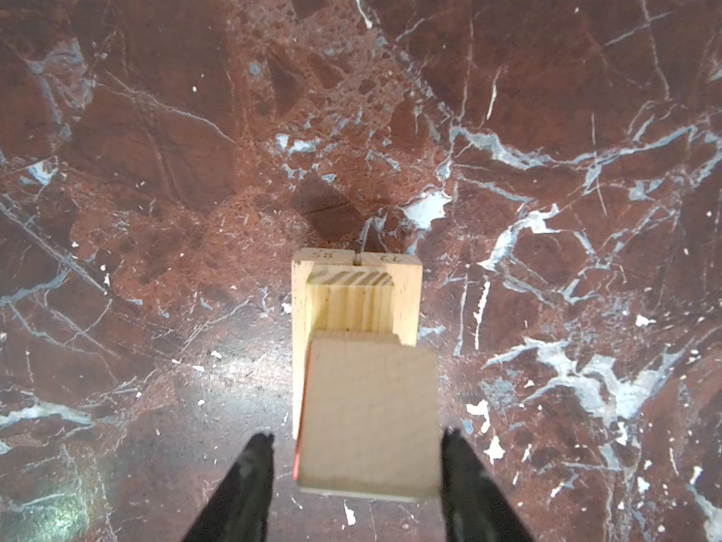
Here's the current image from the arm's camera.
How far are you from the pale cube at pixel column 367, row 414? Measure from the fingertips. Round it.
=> 0.01m
